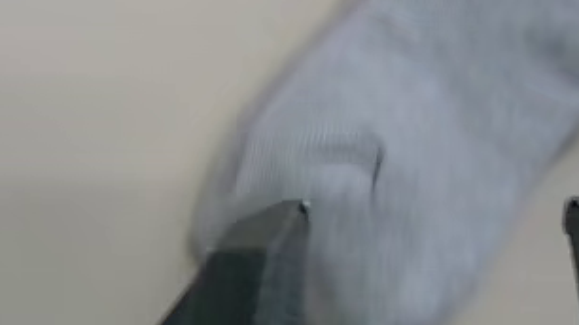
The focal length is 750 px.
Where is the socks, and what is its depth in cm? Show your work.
Location: (455, 123)
Edges: (301, 47), (525, 204)
Apparent size = sqrt((525 - 301)^2 + (204 - 47)^2) = 274 px
Actual size ≈ 8.1 cm
Depth = focal length * actual size / apparent size = 750 * 8.1 / 274 = 22.2 cm
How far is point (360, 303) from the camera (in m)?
0.16
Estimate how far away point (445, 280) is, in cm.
18.0
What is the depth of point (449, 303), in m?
0.18
